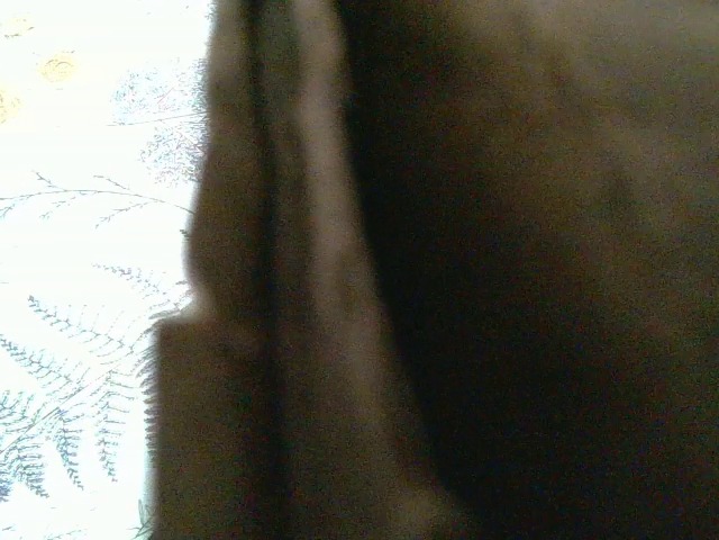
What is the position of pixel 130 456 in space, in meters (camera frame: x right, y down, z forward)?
(-0.098, 0.078, 0.183)

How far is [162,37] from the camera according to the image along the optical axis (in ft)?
0.830

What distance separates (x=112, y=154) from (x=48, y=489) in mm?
157

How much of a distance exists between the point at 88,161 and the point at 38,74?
6.2 centimetres

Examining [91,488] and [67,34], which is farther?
[67,34]

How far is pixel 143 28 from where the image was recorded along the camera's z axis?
25.3cm

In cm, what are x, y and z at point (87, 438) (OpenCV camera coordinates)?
(-11.7, 7.1, 18.3)

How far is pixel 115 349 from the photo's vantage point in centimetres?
19.6

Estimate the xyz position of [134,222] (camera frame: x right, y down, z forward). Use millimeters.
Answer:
(-114, -24, 216)

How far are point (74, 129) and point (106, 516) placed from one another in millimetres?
187

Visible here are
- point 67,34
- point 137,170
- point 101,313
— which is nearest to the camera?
point 101,313

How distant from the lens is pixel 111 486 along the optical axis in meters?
0.179

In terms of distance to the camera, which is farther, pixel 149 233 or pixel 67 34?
pixel 67 34

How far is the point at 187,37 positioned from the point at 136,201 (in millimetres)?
109

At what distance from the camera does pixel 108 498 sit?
0.581 feet

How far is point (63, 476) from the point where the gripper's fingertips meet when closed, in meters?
0.158

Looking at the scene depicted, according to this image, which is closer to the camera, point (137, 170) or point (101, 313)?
point (101, 313)

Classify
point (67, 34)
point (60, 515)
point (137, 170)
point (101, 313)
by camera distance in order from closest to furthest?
point (60, 515) < point (101, 313) < point (137, 170) < point (67, 34)

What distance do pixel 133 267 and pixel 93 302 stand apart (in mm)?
23

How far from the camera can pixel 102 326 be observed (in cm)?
19.8

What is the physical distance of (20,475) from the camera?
0.176 metres

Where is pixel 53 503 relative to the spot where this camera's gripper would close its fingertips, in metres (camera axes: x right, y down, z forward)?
(-0.126, 0.059, 0.080)

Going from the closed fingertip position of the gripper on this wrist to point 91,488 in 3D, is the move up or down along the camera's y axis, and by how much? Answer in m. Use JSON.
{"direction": "down", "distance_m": 0.055}

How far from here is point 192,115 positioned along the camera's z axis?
0.239m

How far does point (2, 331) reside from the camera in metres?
0.192

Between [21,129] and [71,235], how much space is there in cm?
6.7
